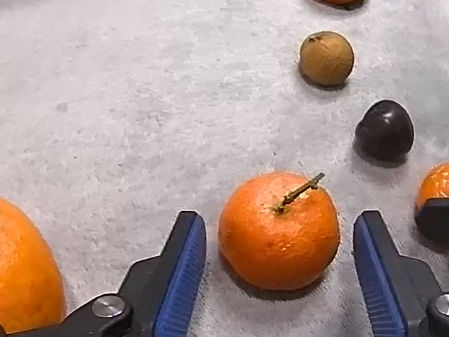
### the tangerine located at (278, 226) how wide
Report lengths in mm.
~36 millimetres.

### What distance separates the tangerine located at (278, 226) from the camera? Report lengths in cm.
~11.9 centimetres.

